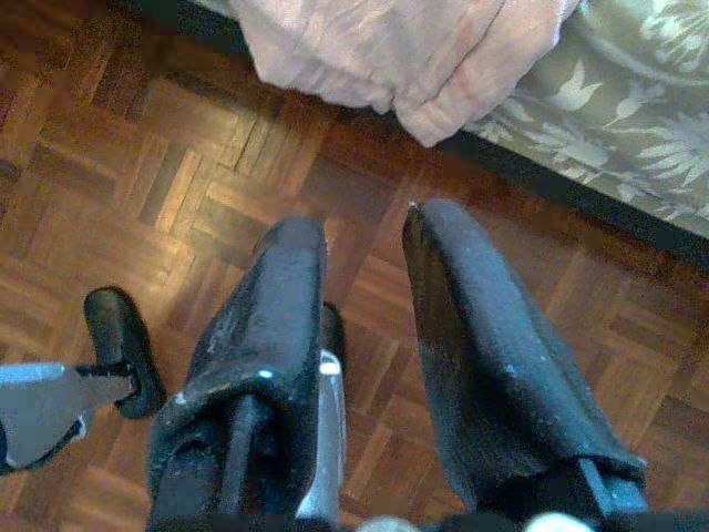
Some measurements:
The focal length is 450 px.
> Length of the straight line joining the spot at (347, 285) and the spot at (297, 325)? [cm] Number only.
61.2
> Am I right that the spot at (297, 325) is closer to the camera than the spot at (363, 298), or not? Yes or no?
Yes.
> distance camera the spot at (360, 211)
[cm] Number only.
66.5
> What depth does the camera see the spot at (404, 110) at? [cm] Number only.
40.2
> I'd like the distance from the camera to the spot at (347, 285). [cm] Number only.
67.3
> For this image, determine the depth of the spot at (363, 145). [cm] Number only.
65.5
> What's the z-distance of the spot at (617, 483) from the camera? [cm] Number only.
6.0
